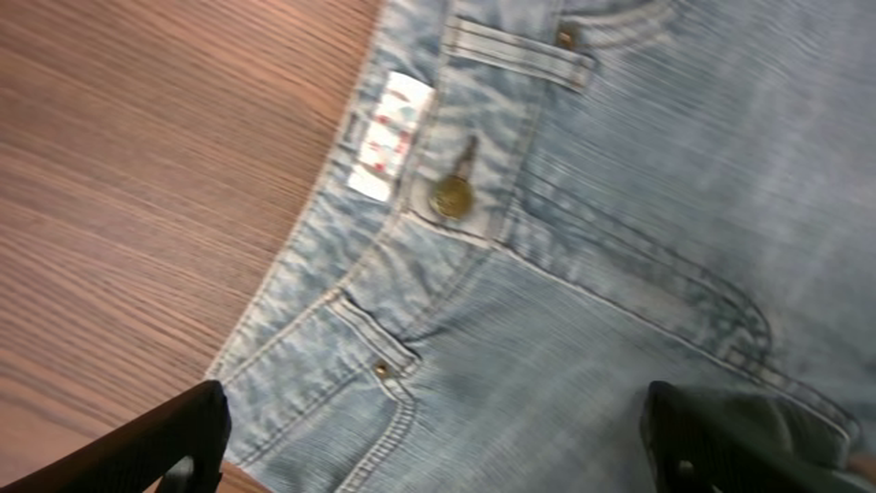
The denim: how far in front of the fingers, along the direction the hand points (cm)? 10.9
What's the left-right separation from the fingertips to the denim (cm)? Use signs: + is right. 9.9
